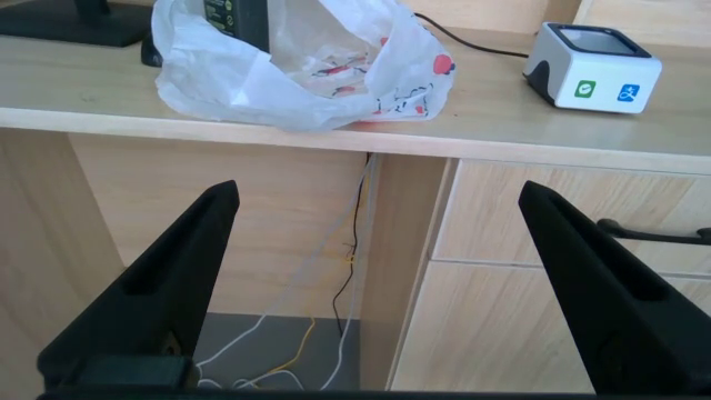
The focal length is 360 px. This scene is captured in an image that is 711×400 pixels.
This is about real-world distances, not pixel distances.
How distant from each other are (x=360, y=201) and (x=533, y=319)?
0.467 m

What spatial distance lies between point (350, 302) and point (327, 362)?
179 mm

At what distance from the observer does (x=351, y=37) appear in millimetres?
424

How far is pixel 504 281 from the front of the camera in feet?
1.356

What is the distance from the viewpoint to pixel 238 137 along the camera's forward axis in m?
0.311

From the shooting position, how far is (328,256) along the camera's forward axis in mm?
965

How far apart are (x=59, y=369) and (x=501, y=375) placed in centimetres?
60.6

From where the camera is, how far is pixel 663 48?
60.7 centimetres

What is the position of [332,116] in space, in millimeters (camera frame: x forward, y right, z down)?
(268, -9, -69)

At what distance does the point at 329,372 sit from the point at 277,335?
0.191 meters

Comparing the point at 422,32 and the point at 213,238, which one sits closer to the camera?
the point at 213,238

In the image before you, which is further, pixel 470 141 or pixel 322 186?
pixel 322 186

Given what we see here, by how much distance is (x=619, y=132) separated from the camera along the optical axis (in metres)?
0.351

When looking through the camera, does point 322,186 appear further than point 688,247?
Yes

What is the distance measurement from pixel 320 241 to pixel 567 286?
849 mm

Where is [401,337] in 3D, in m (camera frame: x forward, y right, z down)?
(0.509, 0.081, 0.181)

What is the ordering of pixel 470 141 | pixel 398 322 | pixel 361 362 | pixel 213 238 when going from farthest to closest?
pixel 361 362 → pixel 398 322 → pixel 470 141 → pixel 213 238

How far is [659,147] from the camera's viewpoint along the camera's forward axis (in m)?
0.326

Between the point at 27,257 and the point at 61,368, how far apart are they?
2.867ft

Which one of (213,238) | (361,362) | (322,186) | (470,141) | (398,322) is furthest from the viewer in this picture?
(361,362)

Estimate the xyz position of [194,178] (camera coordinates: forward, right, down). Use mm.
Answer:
(837, -346, -71)

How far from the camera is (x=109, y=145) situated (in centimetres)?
79.8

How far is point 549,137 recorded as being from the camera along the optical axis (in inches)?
13.06
